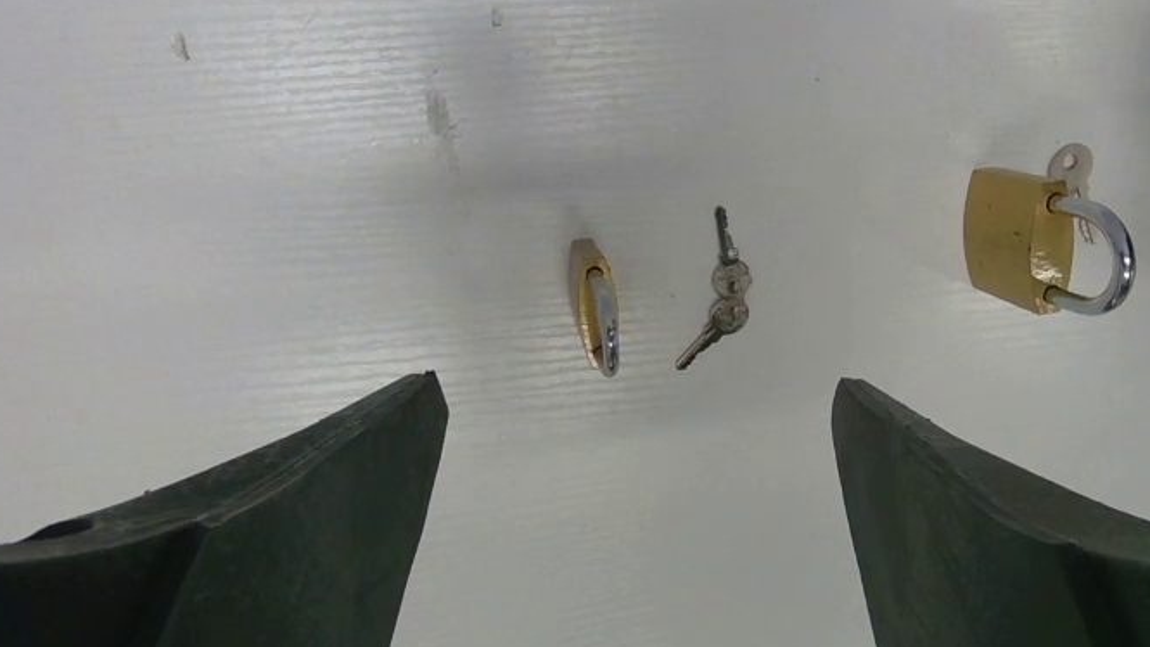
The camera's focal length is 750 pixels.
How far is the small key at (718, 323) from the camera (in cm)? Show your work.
True span ≈ 3.5 cm
Edge pixels: (676, 366), (742, 300)
Span in pixels = √((742 − 676)² + (366 − 300)²) = 93 px
Depth = focal length × true span ÷ span in pixels = 750 × 3.5 ÷ 93 = 28.2 cm
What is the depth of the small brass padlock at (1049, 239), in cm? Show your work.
True span ≈ 4.7 cm
Edge pixels: (1037, 314), (1060, 179)
Span in pixels = √((1060 − 1037)² + (314 − 179)²) = 137 px
Depth = focal length × true span ÷ span in pixels = 750 × 4.7 ÷ 137 = 25.7 cm
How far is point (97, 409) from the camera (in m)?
0.242
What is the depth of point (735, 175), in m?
0.266
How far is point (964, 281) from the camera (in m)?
0.299
